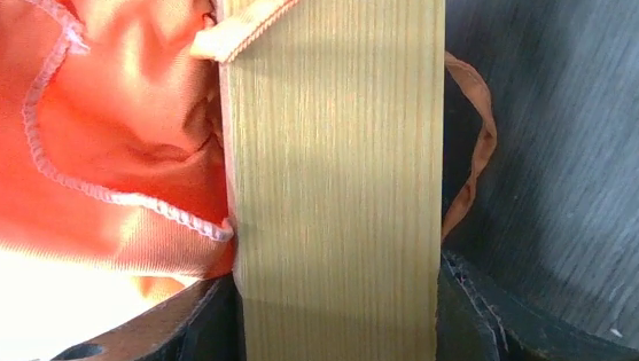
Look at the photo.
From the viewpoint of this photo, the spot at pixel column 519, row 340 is 7.3 centimeters away.
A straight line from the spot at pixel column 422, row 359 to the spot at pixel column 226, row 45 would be 8.4 centimeters long.
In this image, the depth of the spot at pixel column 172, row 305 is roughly 10.0 centimeters.
